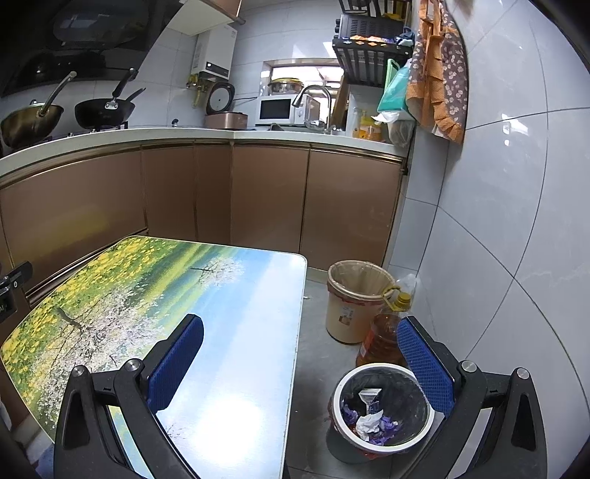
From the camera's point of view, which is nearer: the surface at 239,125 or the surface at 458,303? the surface at 458,303
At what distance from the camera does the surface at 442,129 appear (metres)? 0.569 metres
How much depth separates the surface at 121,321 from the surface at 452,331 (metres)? 0.166 metres
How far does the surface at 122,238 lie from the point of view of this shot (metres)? 0.626 metres
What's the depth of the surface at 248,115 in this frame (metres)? 1.545 metres
